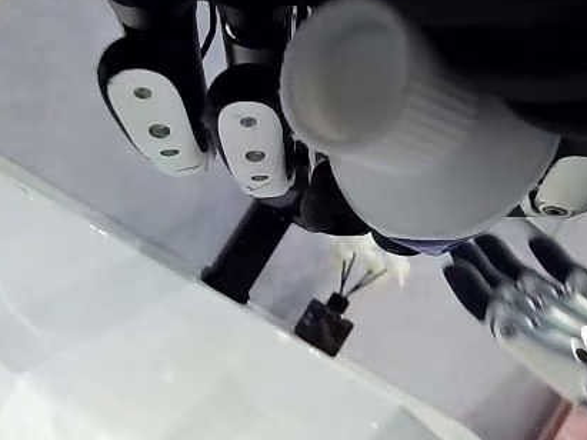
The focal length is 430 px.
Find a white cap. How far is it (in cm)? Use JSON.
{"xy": [413, 119], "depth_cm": 6.2}
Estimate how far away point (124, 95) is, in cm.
9.4
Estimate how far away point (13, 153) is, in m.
0.389
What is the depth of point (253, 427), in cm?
35.4
